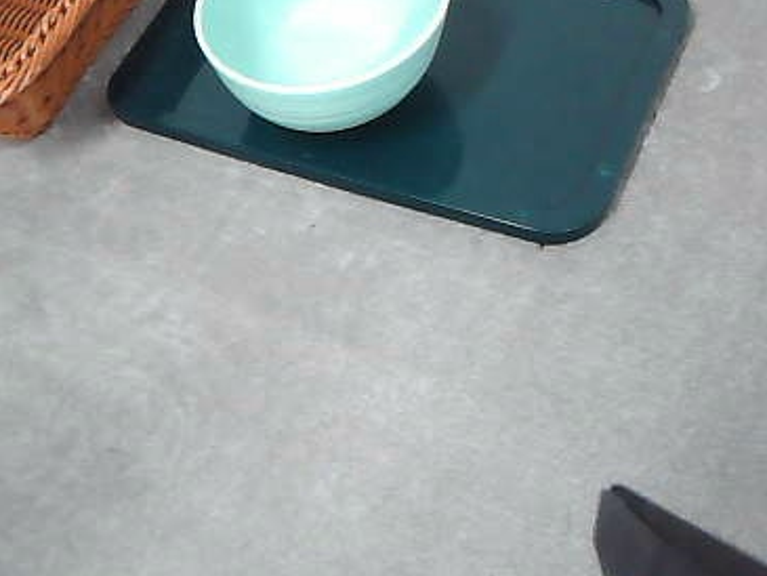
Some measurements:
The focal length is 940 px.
the mint-green bowl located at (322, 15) offset from fingertips: Right 3.9 cm, then up 2.8 cm, then forward 40.6 cm.
the dark rectangular tray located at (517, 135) along-axis distance ahead of gripper: 33.6 cm.
sideways offset of the dark rectangular tray from fingertips: Right 12.6 cm.
